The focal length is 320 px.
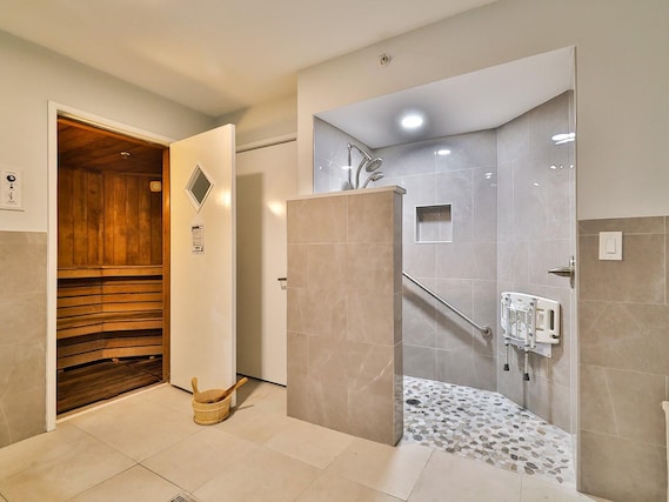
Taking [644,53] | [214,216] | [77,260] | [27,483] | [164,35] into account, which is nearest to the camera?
[644,53]

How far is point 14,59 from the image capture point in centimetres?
194

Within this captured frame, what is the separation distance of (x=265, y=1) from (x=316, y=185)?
1058 mm

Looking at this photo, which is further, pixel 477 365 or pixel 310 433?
pixel 477 365

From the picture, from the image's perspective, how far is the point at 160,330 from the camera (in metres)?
3.71

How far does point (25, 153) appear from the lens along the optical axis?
1.98m

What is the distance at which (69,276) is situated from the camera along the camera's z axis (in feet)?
10.9

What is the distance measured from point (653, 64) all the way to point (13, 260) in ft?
11.0

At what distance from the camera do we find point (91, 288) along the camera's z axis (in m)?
3.66

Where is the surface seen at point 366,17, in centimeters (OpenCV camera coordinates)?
(18, -128, 173)

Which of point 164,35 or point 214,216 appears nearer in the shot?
point 164,35

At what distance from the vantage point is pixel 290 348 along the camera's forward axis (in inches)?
85.0

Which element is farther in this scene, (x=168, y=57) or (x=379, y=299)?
(x=168, y=57)

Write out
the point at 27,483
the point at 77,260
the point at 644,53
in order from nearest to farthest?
the point at 644,53 < the point at 27,483 < the point at 77,260

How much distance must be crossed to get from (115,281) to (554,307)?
4.32 meters

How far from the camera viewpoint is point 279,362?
106 inches

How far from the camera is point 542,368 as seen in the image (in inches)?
81.5

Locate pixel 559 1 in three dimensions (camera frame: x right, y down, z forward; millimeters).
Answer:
(1053, -1165, 1438)

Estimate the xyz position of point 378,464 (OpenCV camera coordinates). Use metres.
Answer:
(0.23, 1.10, 1.62)

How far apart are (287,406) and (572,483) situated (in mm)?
1597

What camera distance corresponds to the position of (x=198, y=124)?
3.01m

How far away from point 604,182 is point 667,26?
0.65 meters

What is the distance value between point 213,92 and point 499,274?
9.05ft
